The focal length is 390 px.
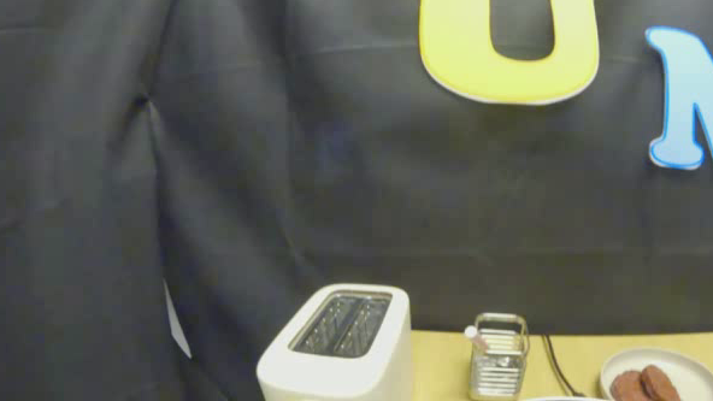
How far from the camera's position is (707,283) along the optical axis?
51.8 centimetres

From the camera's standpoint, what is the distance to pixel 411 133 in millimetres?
657

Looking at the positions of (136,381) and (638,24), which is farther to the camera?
(136,381)

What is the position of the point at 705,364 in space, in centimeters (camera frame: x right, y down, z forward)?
(62.6, 31.1, 41.9)

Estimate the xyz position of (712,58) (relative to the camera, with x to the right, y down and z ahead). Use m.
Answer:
(0.656, -0.377, 0.464)

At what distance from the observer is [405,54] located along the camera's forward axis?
25.23 inches

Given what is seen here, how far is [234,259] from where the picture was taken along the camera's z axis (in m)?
0.787

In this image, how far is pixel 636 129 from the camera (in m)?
0.542

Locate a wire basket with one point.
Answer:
(499,358)

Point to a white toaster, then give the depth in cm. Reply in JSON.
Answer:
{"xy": [336, 371], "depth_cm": 31.4}

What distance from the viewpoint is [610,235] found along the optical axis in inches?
22.79

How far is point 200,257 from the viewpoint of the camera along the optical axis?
80.9 cm

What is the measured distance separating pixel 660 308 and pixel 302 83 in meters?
0.859

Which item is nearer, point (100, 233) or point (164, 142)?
point (100, 233)

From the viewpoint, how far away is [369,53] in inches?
25.90

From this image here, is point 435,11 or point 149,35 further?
point 149,35

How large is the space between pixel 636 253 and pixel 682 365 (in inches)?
10.03

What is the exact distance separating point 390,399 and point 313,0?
0.772 meters

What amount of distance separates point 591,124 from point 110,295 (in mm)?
936
